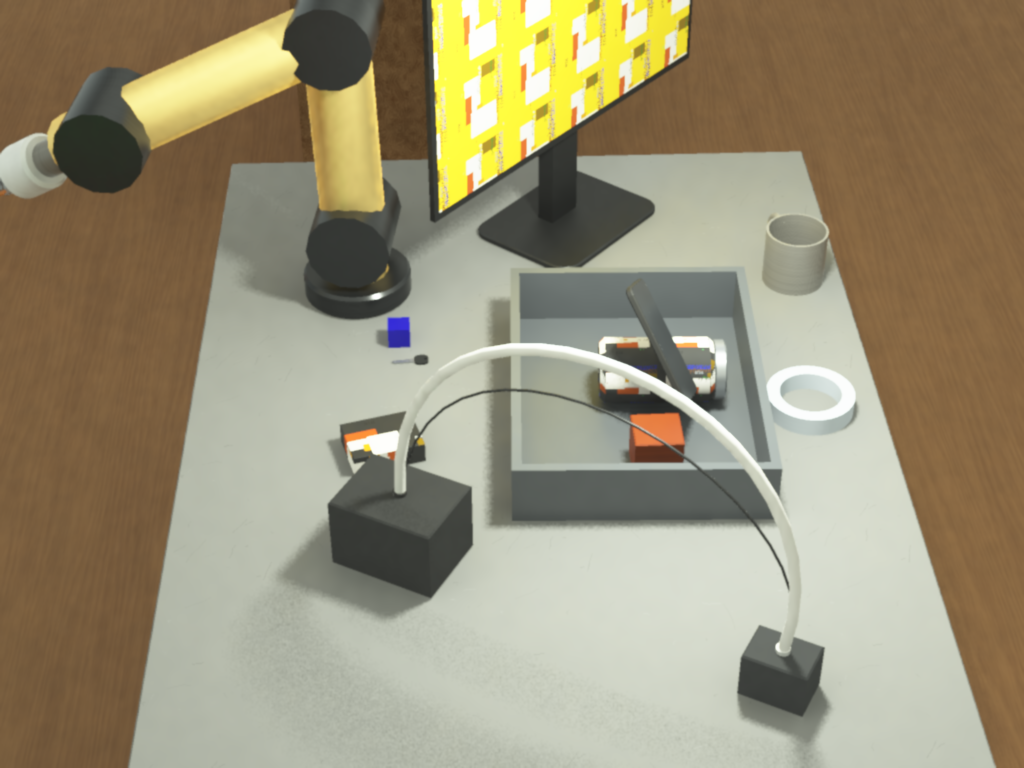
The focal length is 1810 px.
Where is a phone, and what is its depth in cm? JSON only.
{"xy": [660, 339], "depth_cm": 210.3}
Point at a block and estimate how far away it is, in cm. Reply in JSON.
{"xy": [399, 332], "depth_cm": 229.3}
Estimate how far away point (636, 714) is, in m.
1.816
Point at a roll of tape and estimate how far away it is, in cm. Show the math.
Position in the image: (813, 382)
Endpoints: (770, 401), (854, 401)
Apparent span = 854 - 770 = 84 px
Real span ≈ 10.1 cm
Depth = focal length · real span / apparent span = 1810 · 10.1 / 84 = 217.6 cm
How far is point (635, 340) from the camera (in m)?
2.180
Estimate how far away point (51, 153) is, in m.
2.184
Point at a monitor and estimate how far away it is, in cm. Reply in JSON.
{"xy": [537, 104], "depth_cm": 235.7}
